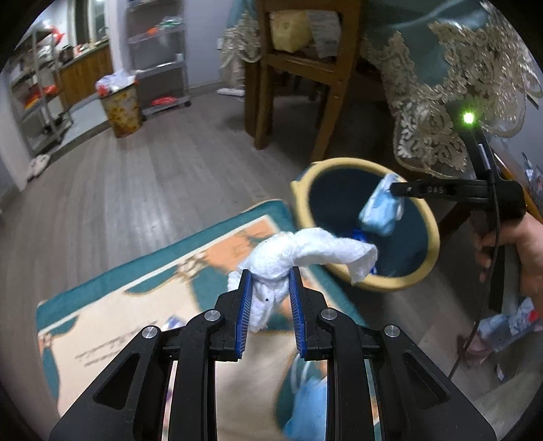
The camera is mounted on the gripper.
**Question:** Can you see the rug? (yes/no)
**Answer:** Yes

